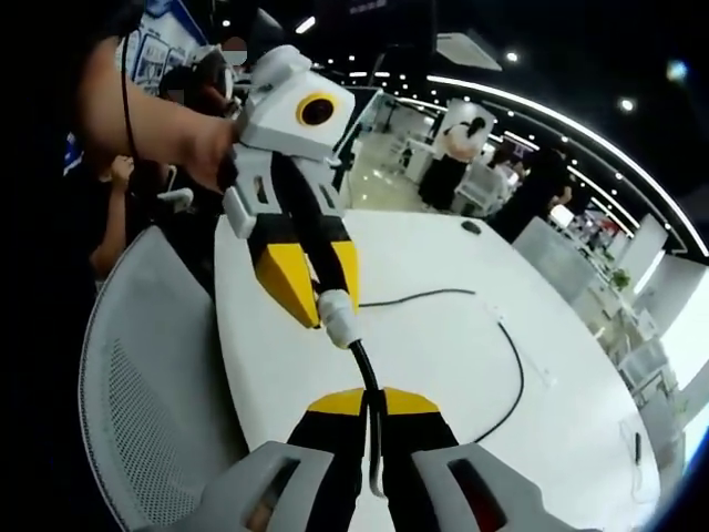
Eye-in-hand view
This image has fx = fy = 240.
more remote of pixel x=424, y=193 and pixel x=403, y=155 - pixel x=403, y=155
range pixel x=378, y=108 to pixel x=463, y=258 - 586.0 cm
pixel x=261, y=347 or pixel x=463, y=258 in front - pixel x=261, y=347
